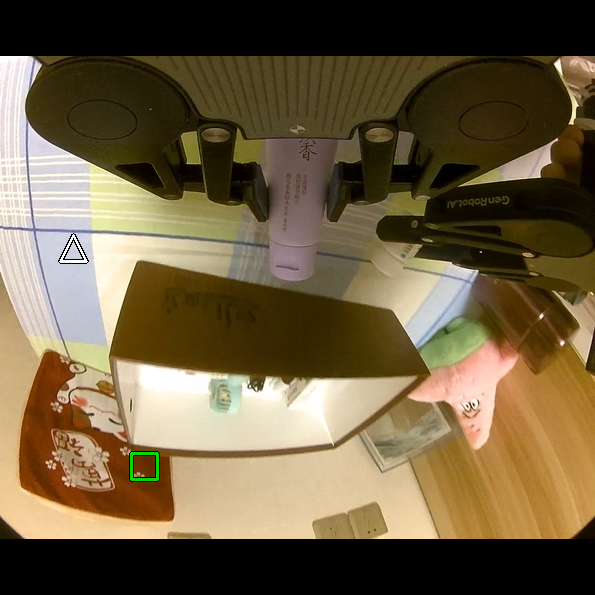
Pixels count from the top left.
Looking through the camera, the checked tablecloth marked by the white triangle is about 21 cm away.
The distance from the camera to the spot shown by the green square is 28 cm.
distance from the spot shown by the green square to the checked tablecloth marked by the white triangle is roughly 30 cm
